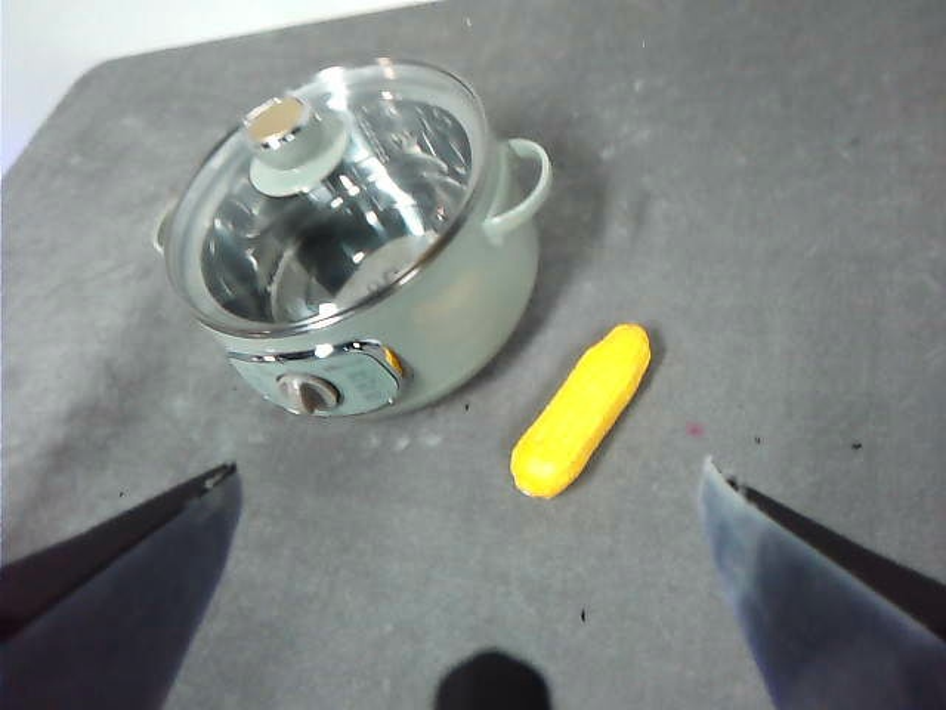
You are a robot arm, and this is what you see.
Q1. Estimate the camera's range to the lid located at (x=290, y=237).
A1. 20.7 inches

Q2. Do I correct left or right to get aligned with the corn located at (x=559, y=443)?
A2. right

Q3. Measure the sideways offset of the lid located at (x=290, y=237) from the jaws.
A3. left by 6.0 inches

